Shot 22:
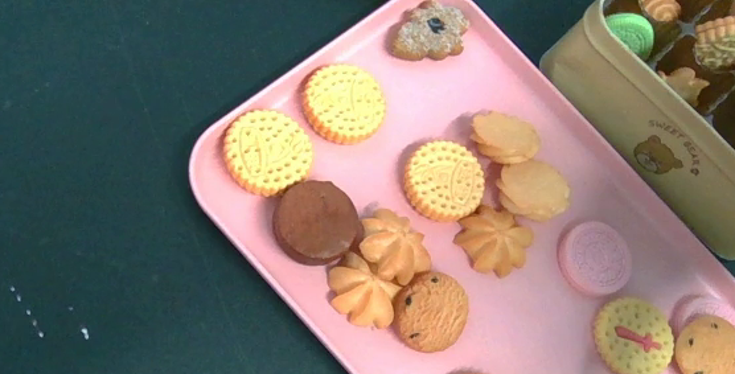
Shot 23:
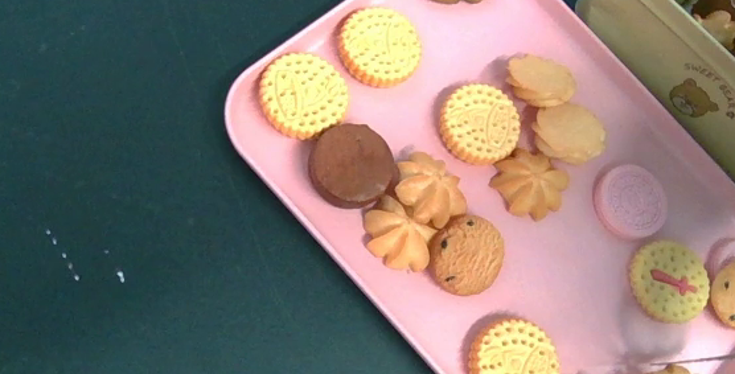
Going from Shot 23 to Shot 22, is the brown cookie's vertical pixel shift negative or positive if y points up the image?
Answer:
Negative
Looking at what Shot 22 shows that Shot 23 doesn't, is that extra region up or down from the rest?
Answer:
Up
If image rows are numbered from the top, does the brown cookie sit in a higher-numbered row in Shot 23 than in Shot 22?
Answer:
No
